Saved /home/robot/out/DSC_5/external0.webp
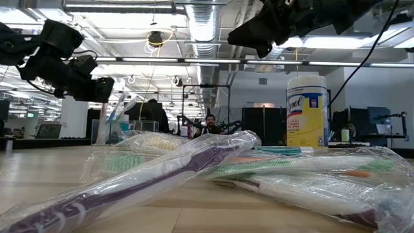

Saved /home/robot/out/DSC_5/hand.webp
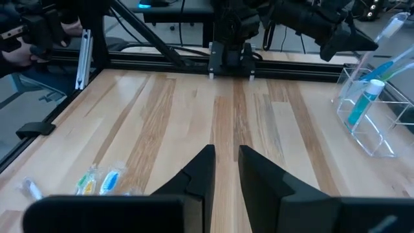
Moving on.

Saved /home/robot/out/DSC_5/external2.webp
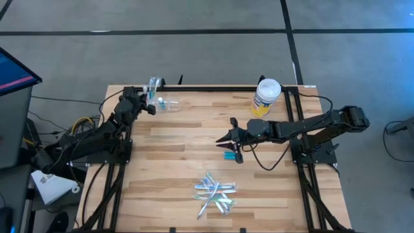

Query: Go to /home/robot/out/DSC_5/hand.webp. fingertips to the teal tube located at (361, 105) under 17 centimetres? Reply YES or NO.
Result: NO
